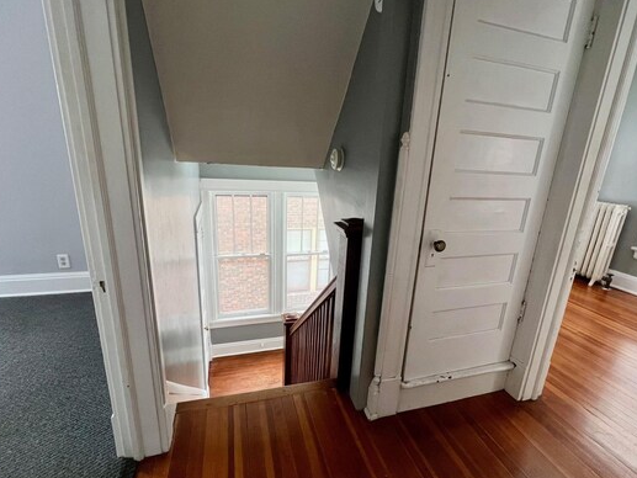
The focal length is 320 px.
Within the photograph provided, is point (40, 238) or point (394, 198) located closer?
point (394, 198)

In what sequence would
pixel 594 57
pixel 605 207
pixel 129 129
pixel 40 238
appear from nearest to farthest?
1. pixel 129 129
2. pixel 594 57
3. pixel 40 238
4. pixel 605 207

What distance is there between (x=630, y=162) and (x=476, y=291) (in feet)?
11.4

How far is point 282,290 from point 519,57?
409 centimetres

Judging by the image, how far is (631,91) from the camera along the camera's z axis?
3350 millimetres

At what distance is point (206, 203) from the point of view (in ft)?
13.6

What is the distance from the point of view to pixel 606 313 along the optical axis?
2788 mm

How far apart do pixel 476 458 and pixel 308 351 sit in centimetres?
129

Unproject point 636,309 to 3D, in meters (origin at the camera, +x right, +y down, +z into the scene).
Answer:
(3.12, 0.70, 2.89)

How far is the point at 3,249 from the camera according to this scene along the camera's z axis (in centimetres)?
270

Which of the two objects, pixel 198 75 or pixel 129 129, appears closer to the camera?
pixel 129 129

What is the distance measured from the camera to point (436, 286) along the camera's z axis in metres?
1.44

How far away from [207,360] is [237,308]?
982 mm

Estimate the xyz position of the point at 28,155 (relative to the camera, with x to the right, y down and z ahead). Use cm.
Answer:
(-221, -63, 259)

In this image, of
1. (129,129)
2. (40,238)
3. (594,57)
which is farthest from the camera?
(40,238)

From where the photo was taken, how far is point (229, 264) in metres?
4.55

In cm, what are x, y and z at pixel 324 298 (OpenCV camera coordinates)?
(4, 36, 189)

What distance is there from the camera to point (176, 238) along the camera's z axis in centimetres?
191

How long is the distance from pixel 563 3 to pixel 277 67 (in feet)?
4.11

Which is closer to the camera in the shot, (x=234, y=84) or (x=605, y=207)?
(x=234, y=84)

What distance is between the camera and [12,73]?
95.7 inches

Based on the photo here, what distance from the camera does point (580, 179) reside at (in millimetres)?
1354

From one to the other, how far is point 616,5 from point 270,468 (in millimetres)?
2335
